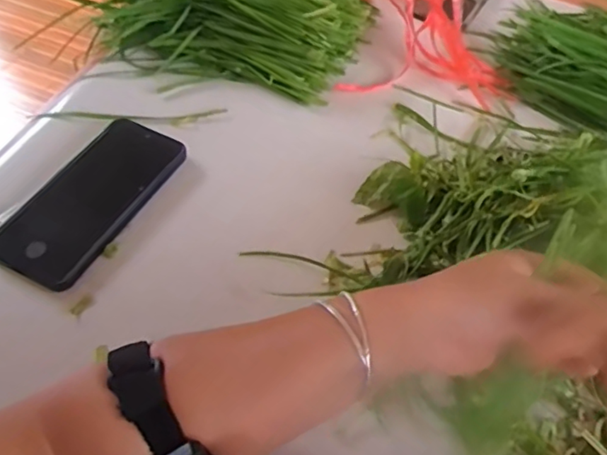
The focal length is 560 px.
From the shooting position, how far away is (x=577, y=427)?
1.229ft

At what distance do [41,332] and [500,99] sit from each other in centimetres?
47.8

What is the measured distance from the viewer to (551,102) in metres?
0.579

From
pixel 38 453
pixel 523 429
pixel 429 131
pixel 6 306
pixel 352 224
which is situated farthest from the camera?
pixel 429 131

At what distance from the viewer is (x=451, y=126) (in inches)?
21.56

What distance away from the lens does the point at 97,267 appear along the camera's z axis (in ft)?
1.440

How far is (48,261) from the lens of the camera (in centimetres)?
43.0

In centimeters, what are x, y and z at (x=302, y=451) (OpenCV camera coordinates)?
(0.0, 14.4, 36.4)

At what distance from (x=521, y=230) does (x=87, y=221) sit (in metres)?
0.335

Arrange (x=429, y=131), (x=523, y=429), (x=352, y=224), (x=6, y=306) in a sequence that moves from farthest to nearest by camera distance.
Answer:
(x=429, y=131)
(x=352, y=224)
(x=6, y=306)
(x=523, y=429)

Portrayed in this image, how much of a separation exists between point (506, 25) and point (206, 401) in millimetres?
558

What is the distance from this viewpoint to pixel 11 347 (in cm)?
39.8

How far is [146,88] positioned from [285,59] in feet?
0.465

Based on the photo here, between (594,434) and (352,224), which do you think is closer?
(594,434)

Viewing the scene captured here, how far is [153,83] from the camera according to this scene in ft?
1.855

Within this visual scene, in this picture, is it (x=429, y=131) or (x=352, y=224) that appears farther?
(x=429, y=131)

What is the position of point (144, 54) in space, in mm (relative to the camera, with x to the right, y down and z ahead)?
(-163, -179, 582)

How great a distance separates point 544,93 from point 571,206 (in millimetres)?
215

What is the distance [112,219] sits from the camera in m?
0.451

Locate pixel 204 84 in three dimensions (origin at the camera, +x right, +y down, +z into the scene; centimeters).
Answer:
(-9.9, -14.4, 56.5)

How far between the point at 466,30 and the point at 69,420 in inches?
23.41

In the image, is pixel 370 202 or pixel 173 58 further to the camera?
pixel 173 58

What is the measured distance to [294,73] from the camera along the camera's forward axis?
556 mm
